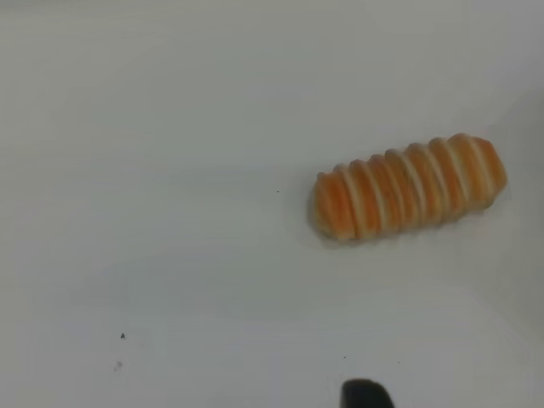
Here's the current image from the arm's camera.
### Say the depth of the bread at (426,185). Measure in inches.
21 inches

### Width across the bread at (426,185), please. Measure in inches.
2 inches

